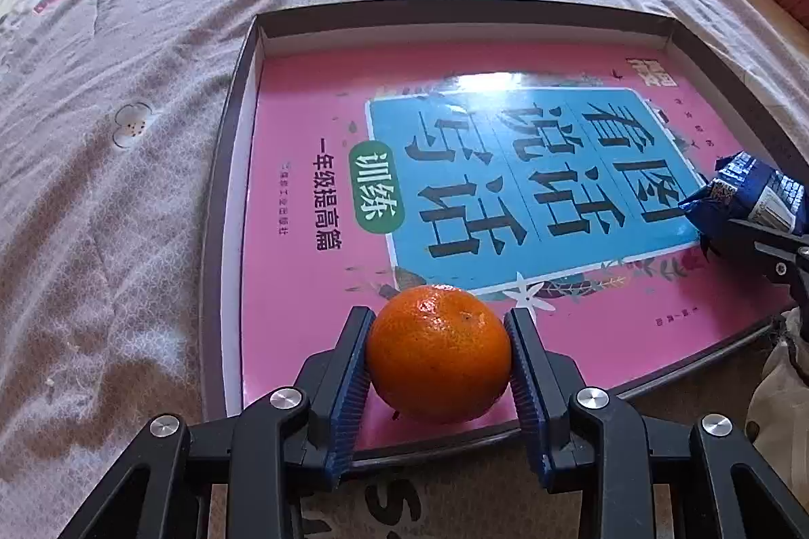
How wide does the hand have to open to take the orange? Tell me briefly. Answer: Somewhere near 3.6 cm.
